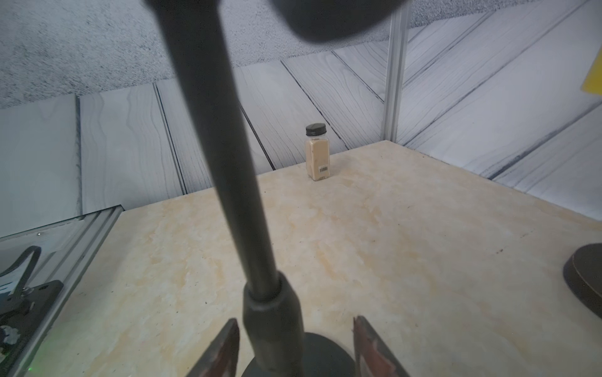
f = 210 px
Q: What is the depth value of the pole at pixel (x=228, y=163)? Use cm.
A: I'd estimate 4.8 cm.
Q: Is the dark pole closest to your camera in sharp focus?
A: No, the dark pole close to the camera looks somewhat blurry.
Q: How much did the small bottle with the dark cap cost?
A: Can't tell from the photo.
Q: How far is the spice bottle at pixel (x=316, y=153) from where the picture was taken? Use cm.
A: Somewhere near 44.1 cm.
Q: Could you check which is nearer to the camera, pixel (x=110, y=113) or pixel (x=361, y=324)?
A: pixel (x=361, y=324)
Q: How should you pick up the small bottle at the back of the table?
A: Grip its sides gently, keeping it upright.
Q: Now find how far the spice bottle at pixel (x=316, y=153) is from pixel (x=358, y=191). Use cm.
A: approx 11.3 cm
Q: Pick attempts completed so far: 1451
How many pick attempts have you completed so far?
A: 1451 pick attempts.
